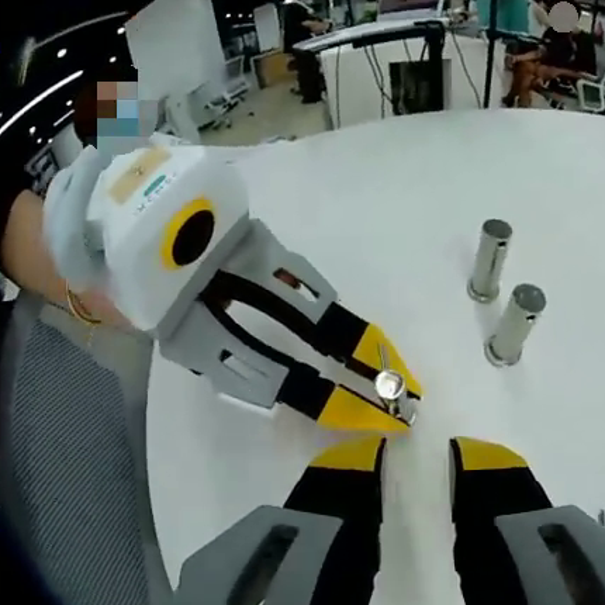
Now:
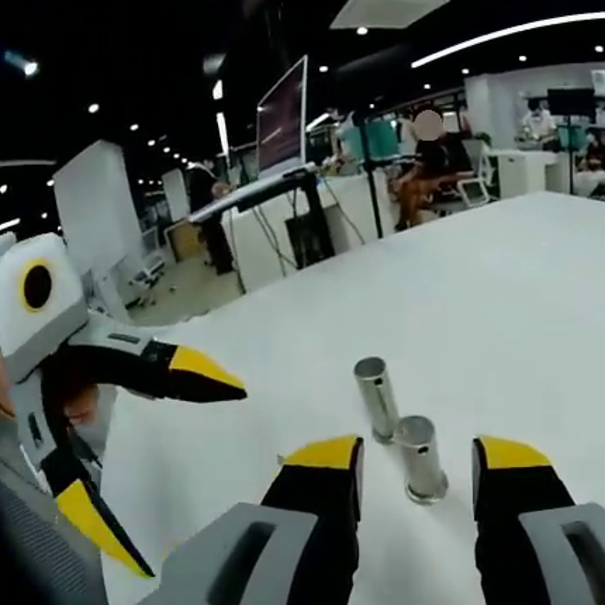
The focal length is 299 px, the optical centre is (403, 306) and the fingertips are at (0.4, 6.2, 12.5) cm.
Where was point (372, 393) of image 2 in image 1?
[488, 251]
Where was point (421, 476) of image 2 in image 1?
[510, 340]
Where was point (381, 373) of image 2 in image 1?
[507, 238]
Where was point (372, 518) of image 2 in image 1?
[438, 368]
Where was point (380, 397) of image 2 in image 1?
[494, 258]
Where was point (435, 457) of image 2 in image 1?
[529, 329]
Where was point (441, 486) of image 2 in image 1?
[515, 356]
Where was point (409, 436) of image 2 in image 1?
[522, 301]
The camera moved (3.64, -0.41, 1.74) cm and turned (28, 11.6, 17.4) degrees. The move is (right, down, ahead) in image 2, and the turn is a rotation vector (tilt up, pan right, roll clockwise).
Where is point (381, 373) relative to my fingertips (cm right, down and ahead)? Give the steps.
In image 1: (507, 238)
Lens distortion: small
With the camera's turn undone = (507, 238) rotated by (-28, -11.6, -17.4) degrees = (440, 367)
Disparity in x = 440 − 381 = 59 px
Pixels from centre = 440 − 403 = 37 px
Depth = (focal length × move right − pixels from centre × move ahead) ÷ disparity = (299 × 3.64 − 37 × 1.74) ÷ 59 = (1088.36 − 64.38) ÷ 59 = 1023.98 ÷ 59 = 17.4 cm
Right of the camera = (x − centre x) × depth ÷ focal length = (381 − 403) × 17.4 ÷ 299 = -1.3 cm
Down from the camera = (y − centre y) × depth ÷ focal length = (373 − 306) × 17.4 ÷ 299 = 3.9 cm
Offset = (right, down, depth) − fingertips = (-1.3, 3.9, 17.4) − (0.4, 6.2, 12.5) = (-1.7, -2.3, 4.9) cm
Would the fingertips close on that exact spot? no
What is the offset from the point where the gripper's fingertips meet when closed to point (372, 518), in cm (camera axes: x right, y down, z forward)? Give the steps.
In image 1: (438, 368)
Lens distortion: too large to triangulate
Depth by eye ≈ 14.3 cm
Right of the camera ≈ -1.8 cm
Down from the camera ≈ 12.5 cm
Offset = (right, down, depth) − fingertips = (-1.8, 12.5, 14.3) − (0.4, 6.2, 12.5) = (-2.2, 6.3, 1.8) cm
Would the fingertips close on that exact spot? no
